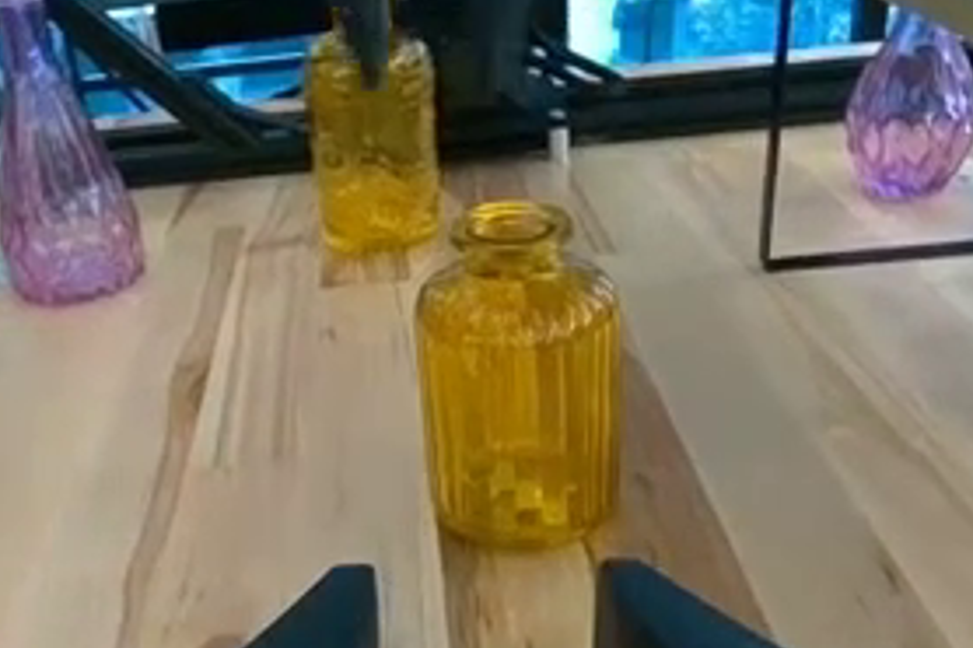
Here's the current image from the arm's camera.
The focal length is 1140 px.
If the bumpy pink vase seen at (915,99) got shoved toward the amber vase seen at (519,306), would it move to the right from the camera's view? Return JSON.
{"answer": "no"}
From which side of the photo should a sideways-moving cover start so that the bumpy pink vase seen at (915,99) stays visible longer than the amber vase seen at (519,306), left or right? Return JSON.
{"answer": "left"}
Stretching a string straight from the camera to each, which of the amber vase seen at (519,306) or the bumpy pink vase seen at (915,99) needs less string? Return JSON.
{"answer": "the amber vase"}
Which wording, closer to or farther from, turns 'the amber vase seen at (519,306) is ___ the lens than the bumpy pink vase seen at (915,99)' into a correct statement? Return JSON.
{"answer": "closer to"}
